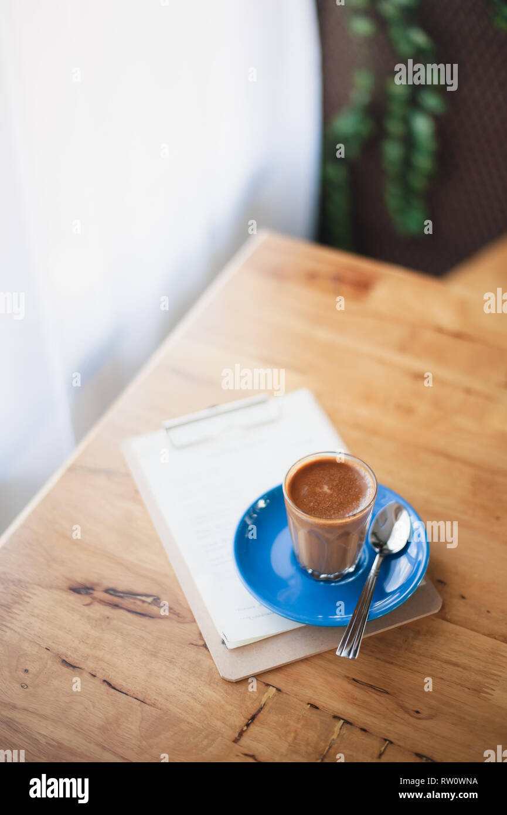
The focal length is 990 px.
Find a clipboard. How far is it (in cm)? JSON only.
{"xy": [187, 581], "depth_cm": 74.2}
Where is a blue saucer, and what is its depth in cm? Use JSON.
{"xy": [307, 591], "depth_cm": 72.5}
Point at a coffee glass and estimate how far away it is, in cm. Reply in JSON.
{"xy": [330, 532], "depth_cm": 69.9}
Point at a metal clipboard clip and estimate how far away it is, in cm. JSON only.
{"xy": [221, 420], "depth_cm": 85.7}
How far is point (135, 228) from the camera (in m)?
1.057
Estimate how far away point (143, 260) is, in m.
1.096
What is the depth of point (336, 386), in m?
0.895
